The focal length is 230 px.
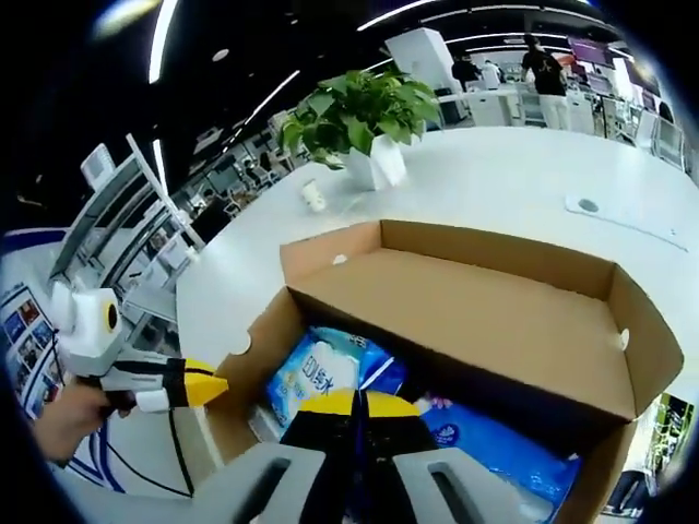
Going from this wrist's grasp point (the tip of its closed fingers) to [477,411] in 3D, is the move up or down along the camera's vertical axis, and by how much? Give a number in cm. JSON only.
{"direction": "down", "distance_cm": 1.9}

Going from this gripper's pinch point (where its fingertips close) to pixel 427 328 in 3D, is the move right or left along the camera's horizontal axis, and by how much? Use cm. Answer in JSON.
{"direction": "right", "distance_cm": 3.0}

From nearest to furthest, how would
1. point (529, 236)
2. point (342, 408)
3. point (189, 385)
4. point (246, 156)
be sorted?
point (342, 408)
point (189, 385)
point (529, 236)
point (246, 156)

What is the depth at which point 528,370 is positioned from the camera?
0.085m

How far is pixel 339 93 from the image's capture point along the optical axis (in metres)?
0.314

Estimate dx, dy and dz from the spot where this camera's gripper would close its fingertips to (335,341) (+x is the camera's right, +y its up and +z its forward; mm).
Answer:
(-30, 7, 54)

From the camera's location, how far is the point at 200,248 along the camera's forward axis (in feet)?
5.145

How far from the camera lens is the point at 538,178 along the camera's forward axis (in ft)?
1.017

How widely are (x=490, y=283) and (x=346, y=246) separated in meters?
0.166

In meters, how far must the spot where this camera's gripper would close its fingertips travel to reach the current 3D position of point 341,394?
0.037

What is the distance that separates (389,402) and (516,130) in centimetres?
90.7

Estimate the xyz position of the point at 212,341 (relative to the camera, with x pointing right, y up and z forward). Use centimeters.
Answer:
(-30.0, -12.2, 39.5)

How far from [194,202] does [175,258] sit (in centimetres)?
446.9

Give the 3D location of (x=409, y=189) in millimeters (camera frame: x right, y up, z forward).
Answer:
(110, 202, 470)

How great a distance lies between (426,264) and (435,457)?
8.27 inches

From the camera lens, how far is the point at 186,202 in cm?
452.5

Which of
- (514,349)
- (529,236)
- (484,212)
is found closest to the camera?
(514,349)

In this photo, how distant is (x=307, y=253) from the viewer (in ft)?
0.782

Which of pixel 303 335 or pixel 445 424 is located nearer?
pixel 445 424

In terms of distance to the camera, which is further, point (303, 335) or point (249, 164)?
point (249, 164)

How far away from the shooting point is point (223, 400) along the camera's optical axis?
7.10 inches

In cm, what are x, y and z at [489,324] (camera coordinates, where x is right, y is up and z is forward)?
(8.3, -2.7, 12.8)

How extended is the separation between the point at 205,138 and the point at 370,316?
6.434 m

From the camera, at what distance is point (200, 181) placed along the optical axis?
14.959 ft

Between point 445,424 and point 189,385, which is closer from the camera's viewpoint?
point 445,424

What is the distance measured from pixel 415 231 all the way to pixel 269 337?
20.4 cm

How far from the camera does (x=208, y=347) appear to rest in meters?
0.385
